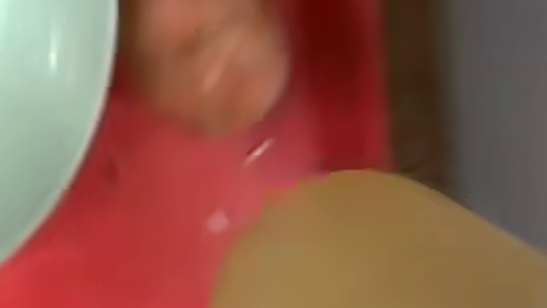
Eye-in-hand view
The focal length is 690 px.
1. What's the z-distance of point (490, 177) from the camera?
approx. 23.6 cm
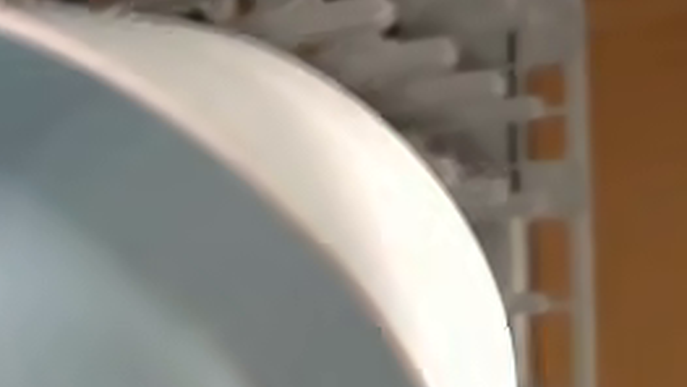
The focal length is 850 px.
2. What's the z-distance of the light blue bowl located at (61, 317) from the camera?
approx. 14.0 cm
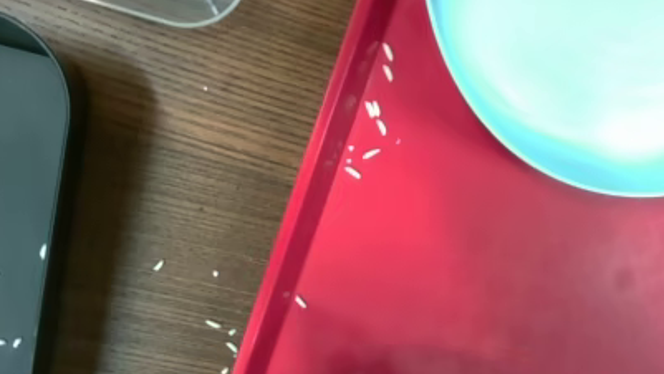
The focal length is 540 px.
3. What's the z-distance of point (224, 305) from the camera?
approx. 21.6 cm
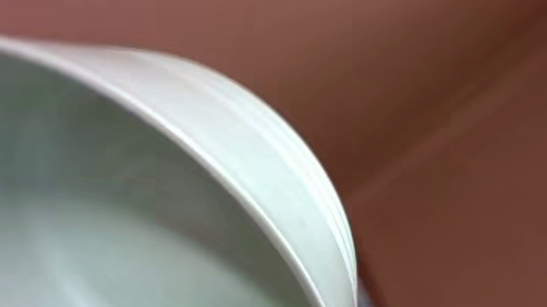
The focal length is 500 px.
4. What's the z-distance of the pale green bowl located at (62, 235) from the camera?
approx. 13.3 cm
